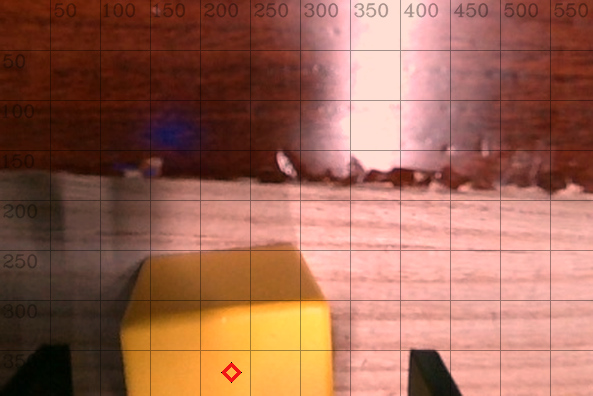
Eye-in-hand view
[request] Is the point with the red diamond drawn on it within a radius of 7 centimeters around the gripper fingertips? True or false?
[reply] True.
